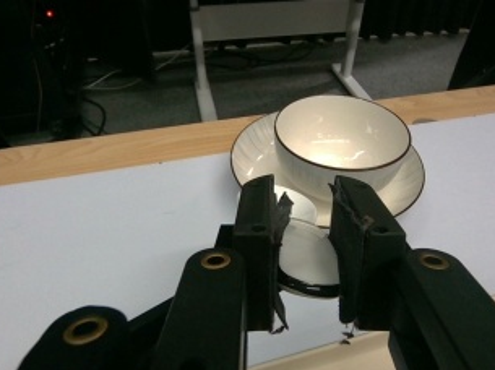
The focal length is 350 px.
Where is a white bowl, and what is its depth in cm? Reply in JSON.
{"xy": [343, 137], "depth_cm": 34.7}
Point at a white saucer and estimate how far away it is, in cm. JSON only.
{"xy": [252, 151], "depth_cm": 35.6}
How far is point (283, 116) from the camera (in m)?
0.314
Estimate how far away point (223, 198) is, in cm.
33.6
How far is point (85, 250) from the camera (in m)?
0.287
